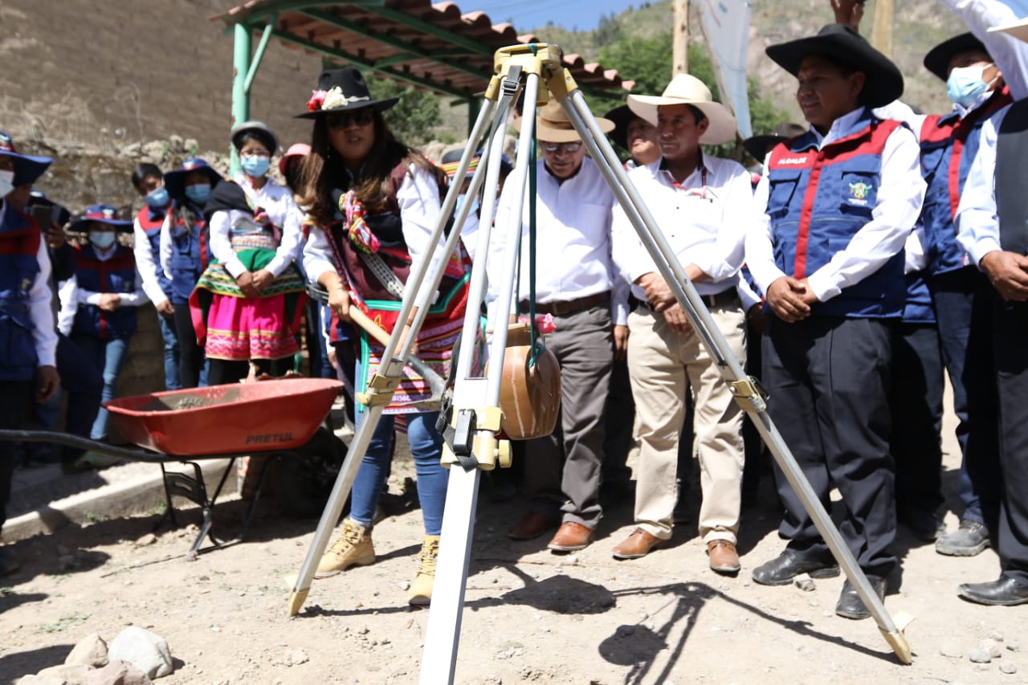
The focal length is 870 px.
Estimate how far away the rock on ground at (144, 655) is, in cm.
281.8
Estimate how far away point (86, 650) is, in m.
2.801
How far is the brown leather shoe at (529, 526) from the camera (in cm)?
440.2
